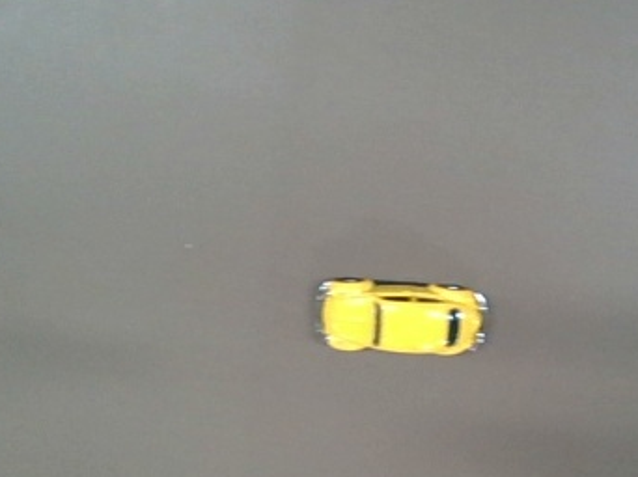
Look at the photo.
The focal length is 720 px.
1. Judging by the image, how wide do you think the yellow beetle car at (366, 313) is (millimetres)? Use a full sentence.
For the yellow beetle car at (366, 313), the width is 47 mm.
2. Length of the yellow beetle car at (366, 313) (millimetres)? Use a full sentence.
The estimate for the length of the yellow beetle car at (366, 313) is 109 mm.
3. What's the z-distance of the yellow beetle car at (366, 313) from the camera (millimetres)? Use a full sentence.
The depth of the yellow beetle car at (366, 313) is 469 mm.
